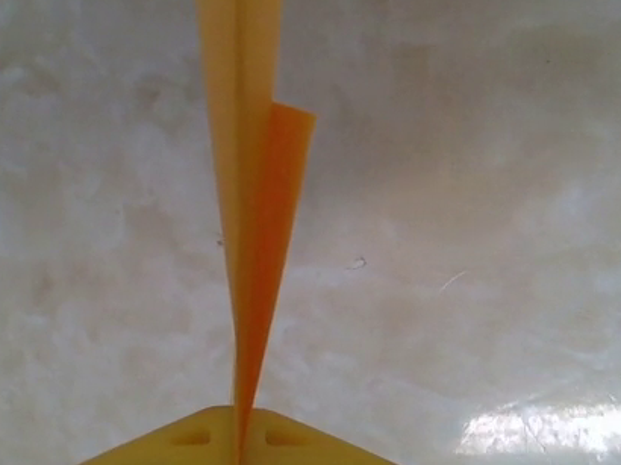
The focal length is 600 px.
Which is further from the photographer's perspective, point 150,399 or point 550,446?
point 150,399

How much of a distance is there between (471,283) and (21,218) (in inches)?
8.35

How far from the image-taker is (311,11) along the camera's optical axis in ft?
0.684

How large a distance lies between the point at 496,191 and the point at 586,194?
2.5cm

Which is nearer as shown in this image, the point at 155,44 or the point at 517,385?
the point at 517,385

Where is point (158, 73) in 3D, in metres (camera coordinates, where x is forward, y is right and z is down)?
(0.237, -0.062, -0.065)

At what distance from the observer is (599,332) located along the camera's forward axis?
0.191m

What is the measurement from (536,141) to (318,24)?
81 mm

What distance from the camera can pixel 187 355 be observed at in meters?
0.255

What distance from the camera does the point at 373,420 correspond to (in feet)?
0.738

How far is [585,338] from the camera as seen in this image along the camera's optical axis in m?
0.193

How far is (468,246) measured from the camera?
0.662ft

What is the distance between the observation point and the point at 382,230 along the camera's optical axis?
21.2 centimetres

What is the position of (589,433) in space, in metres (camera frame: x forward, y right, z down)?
(0.197, 0.086, 0.062)

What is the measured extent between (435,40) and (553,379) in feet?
0.373

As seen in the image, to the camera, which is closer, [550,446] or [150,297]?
[550,446]

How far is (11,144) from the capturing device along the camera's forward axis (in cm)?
27.7
